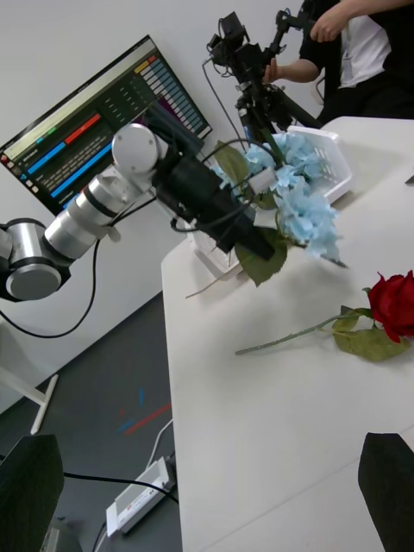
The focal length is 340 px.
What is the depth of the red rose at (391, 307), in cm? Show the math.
Actual size ≈ 7.1 cm
Opposite edges: (391, 278), (391, 338)
Size in the image = 338 - 278 = 60 px
Depth = focal length × actual size / size in the image = 340 × 7.1 / 60 = 40.2 cm
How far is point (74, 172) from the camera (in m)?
1.846
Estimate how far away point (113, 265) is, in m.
2.671
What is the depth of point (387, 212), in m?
0.584
